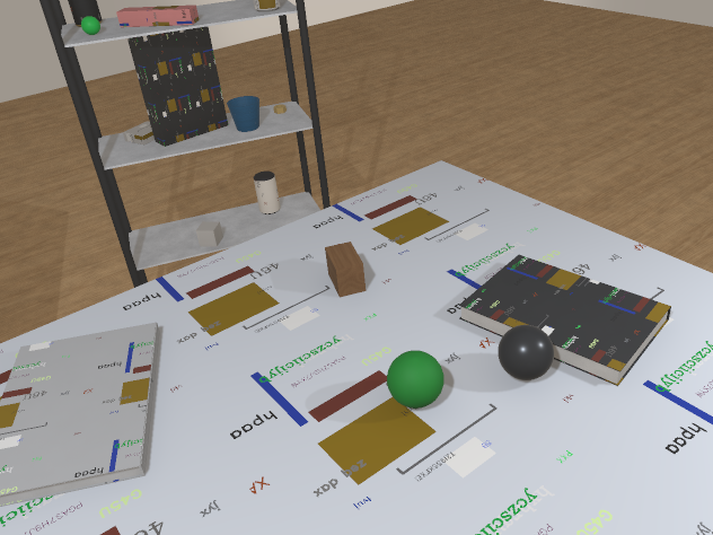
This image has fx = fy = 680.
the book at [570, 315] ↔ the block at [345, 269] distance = 27 cm
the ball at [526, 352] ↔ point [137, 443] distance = 38 cm
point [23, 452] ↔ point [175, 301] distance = 27 cm
